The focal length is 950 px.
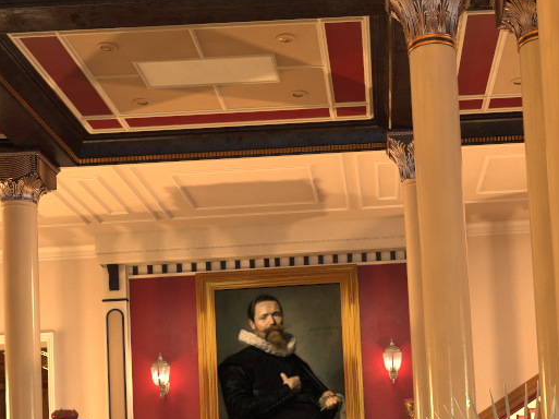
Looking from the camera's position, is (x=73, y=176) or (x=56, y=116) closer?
(x=56, y=116)

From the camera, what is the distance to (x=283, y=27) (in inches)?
354

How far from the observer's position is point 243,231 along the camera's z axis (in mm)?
15150

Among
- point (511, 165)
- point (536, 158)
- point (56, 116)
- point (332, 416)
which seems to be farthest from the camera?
point (332, 416)

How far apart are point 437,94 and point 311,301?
325 inches

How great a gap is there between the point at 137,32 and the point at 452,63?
121 inches

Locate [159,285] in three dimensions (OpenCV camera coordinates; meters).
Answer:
(-1.87, 1.21, 15.46)

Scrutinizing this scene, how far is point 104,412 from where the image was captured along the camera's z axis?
49.9 ft

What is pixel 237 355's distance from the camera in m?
15.0

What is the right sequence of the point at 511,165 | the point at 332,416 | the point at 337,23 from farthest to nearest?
the point at 332,416 → the point at 511,165 → the point at 337,23

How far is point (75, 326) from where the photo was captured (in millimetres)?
15673

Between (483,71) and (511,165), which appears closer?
(483,71)

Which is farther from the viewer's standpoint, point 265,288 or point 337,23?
point 265,288

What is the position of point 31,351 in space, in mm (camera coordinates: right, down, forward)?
(-2575, 1506, 10328)

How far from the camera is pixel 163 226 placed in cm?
1509

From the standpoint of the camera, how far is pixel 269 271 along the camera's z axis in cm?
1528

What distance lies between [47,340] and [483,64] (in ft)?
29.1

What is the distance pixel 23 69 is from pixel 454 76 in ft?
14.0

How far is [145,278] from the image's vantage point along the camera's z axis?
50.9 ft

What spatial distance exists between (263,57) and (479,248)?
22.9 feet

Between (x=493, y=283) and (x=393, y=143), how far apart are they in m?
5.52

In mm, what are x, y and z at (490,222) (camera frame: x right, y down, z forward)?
(3375, 160, 15312)

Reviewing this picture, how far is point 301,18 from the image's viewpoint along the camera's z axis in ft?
26.8
